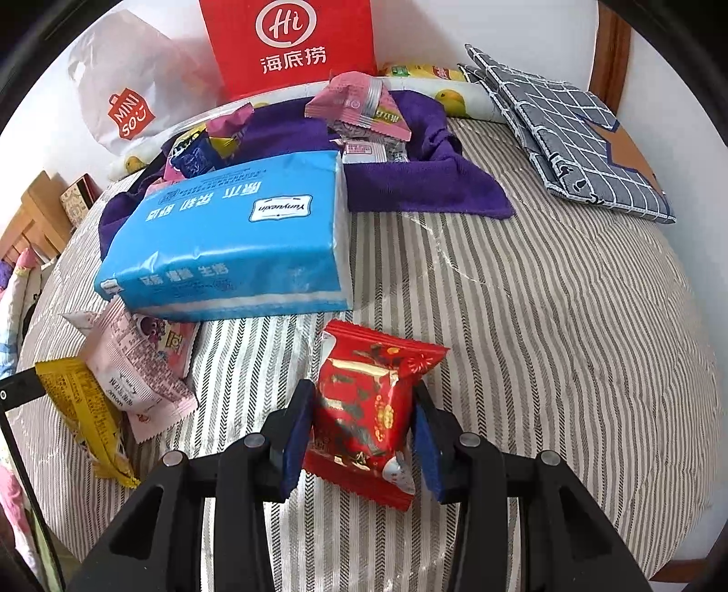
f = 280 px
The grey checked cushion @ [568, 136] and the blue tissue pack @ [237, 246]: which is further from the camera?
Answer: the grey checked cushion
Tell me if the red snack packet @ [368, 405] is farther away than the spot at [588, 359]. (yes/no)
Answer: no
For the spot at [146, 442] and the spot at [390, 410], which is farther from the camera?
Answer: the spot at [146, 442]
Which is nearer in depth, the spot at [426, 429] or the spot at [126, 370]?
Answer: the spot at [426, 429]
